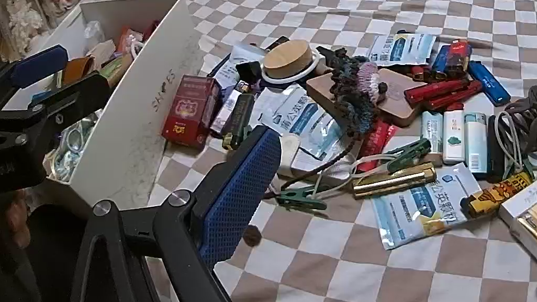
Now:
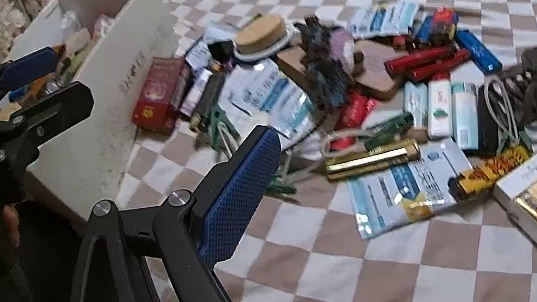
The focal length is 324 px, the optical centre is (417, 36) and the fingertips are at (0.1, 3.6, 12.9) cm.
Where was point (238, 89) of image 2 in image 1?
[269, 111]
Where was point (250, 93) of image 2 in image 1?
[281, 116]
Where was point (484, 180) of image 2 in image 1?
[491, 201]
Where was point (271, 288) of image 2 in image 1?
[304, 291]
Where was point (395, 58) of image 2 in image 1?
[414, 88]
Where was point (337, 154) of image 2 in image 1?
[363, 175]
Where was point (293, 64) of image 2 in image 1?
[322, 91]
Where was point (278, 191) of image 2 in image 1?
[309, 206]
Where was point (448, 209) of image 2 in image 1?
[459, 225]
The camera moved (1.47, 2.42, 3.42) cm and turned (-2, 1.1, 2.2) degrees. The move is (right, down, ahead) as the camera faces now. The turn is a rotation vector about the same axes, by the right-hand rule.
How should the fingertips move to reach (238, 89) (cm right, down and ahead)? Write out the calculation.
Same point in image 1: (269, 111)
Lens distortion: too large to triangulate
Depth ≈ 30.0 cm
Right of the camera ≈ -18.8 cm
Down from the camera ≈ 5.5 cm
From the fingertips = (right, down, depth) - fingertips = (-18.8, 5.5, 30.0) - (0.1, 3.6, 12.9) = (-18.9, 1.9, 17.1) cm
Between the fingers? no
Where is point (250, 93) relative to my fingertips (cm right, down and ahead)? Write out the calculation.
Same point in image 1: (281, 116)
Lens distortion: too large to triangulate
Depth ≈ 29.3 cm
Right of the camera ≈ -16.9 cm
Down from the camera ≈ 5.8 cm
From the fingertips = (right, down, depth) - fingertips = (-16.9, 5.8, 29.3) - (0.1, 3.6, 12.9) = (-17.0, 2.2, 16.4) cm
Between the fingers? no
